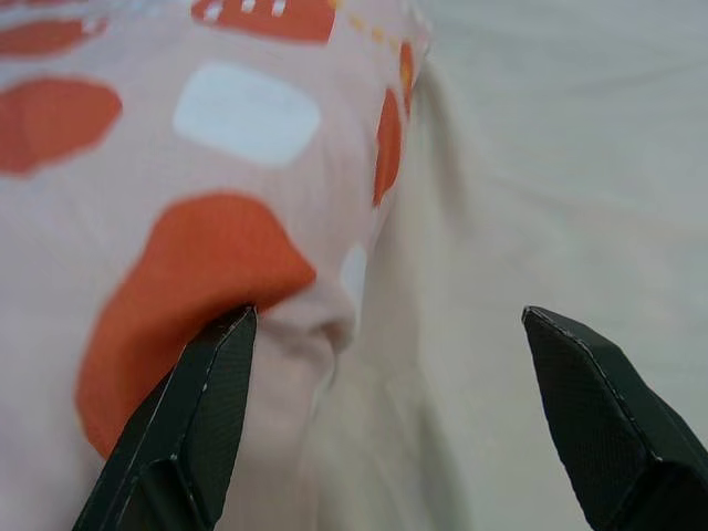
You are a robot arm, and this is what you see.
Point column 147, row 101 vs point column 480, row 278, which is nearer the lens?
Point column 147, row 101.
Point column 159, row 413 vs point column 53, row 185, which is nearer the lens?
Point column 159, row 413.
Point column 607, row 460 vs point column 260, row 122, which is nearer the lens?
Point column 607, row 460.
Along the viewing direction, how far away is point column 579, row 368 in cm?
About 9 centimetres.
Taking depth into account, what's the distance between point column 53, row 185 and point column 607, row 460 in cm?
About 13 centimetres.
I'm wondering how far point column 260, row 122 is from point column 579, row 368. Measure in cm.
About 10 centimetres.
